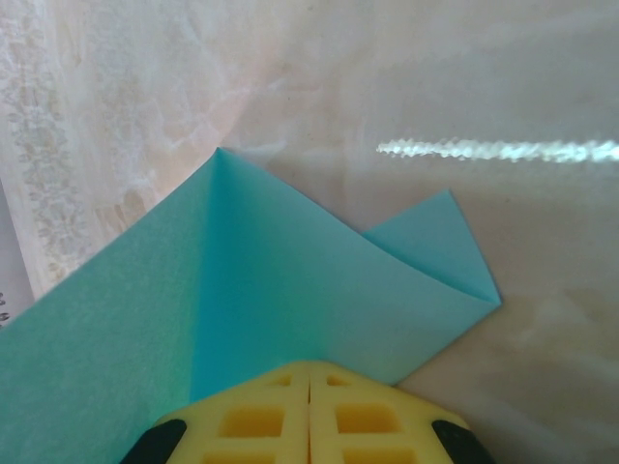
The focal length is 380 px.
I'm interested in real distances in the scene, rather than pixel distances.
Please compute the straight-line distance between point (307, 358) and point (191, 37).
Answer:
about 8.9 cm
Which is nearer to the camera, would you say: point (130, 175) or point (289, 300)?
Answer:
point (289, 300)
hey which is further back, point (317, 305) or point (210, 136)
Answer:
point (210, 136)
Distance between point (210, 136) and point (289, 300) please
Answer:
about 5.1 cm
